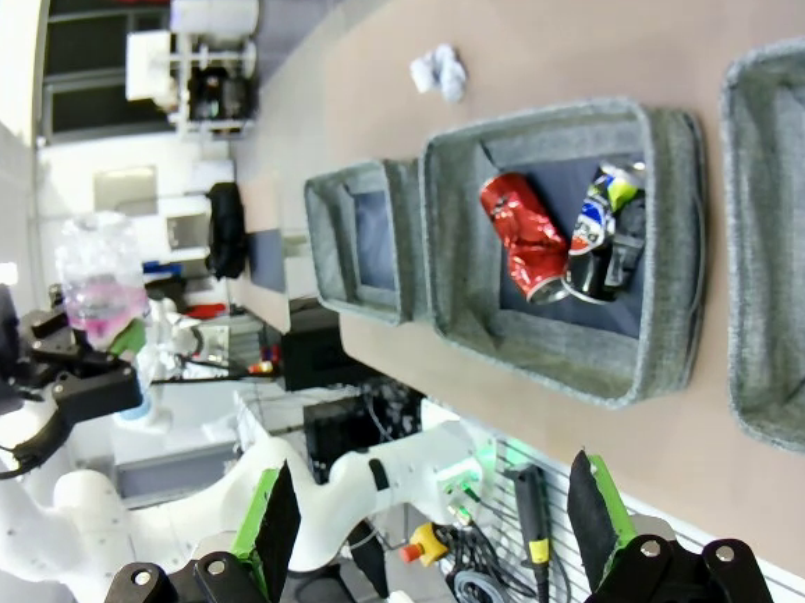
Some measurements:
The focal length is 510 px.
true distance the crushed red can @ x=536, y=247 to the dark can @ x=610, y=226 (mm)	99
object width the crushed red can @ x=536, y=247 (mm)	50
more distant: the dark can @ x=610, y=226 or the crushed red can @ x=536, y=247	crushed red can
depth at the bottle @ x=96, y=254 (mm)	285
